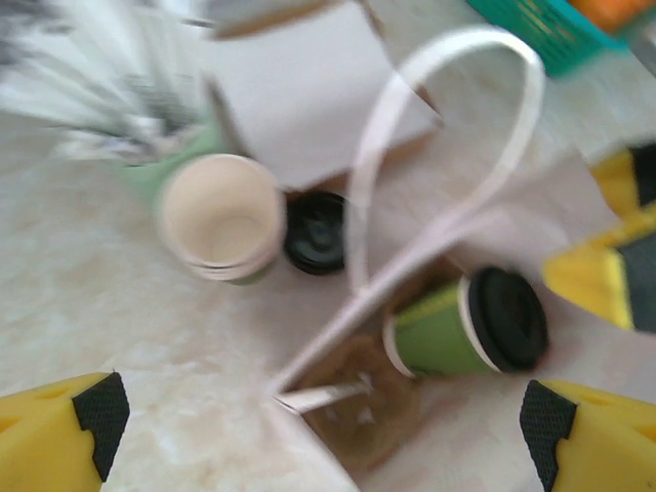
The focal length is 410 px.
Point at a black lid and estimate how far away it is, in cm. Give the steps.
Position in the image: (315, 215)
Edge pixels: (314, 192), (314, 274)
Apparent size = 274 − 192 = 82 px
Real size ≈ 8.8 cm
Distance from the camera = focal length × real size ÷ apparent size = 410 × 8.8 ÷ 82 = 44.0 cm
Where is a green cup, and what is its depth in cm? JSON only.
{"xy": [482, 323], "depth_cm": 26.4}
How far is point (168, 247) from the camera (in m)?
0.446
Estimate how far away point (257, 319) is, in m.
0.432
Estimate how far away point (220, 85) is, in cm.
44.7
